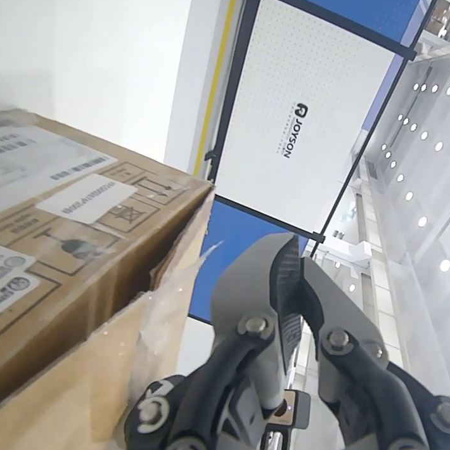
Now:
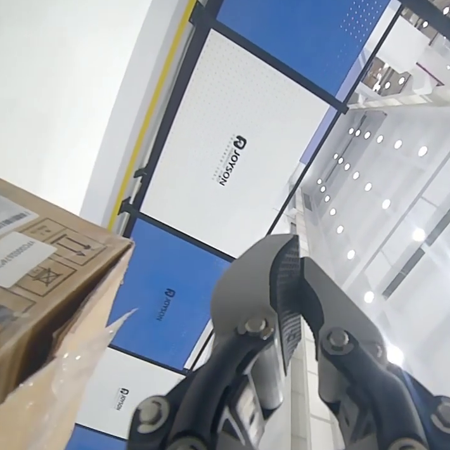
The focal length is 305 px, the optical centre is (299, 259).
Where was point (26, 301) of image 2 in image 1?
[109, 237]
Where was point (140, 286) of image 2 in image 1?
[217, 265]
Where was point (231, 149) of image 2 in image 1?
[292, 119]
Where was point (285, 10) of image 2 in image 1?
out of view
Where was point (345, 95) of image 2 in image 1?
[410, 42]
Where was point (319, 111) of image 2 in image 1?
[381, 69]
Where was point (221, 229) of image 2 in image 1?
[288, 203]
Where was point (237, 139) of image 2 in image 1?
[299, 107]
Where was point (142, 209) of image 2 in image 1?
[213, 191]
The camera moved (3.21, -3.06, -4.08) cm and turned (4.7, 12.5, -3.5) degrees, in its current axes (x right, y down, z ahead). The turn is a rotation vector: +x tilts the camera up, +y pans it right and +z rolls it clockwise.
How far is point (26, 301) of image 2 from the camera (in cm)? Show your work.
Same point in image 1: (109, 237)
Lens distortion: too large to triangulate
Estimated depth ≈ 16.7 cm
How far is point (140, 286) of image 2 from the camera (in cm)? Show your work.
Same point in image 1: (217, 265)
Lens distortion: small
Corrected for the turn = (217, 265) rotated by (-4.7, -12.5, 3.5) degrees = (138, 284)
Parallax in x = 138 - 140 = -2 px, too small to triangulate
Estimated depth ≈ 268.8 cm
